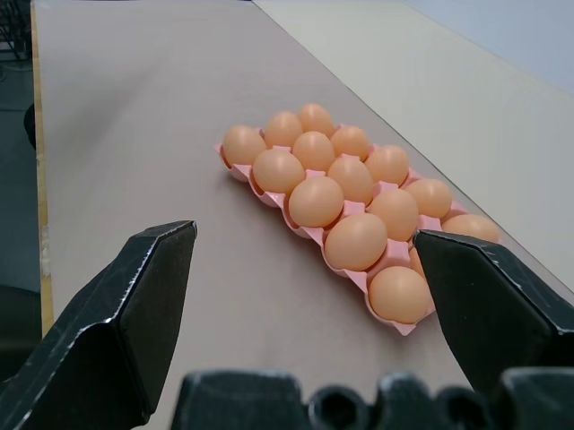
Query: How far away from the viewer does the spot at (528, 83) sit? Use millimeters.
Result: 595 mm or so.
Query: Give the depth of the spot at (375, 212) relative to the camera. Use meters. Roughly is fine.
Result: About 0.28 m from the camera.
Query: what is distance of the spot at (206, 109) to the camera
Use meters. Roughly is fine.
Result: Somewhere near 0.42 m.
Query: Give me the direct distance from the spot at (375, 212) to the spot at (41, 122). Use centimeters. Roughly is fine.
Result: That's roughly 35 cm.
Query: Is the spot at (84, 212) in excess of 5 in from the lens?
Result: Yes
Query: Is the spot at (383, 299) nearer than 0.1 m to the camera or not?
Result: No
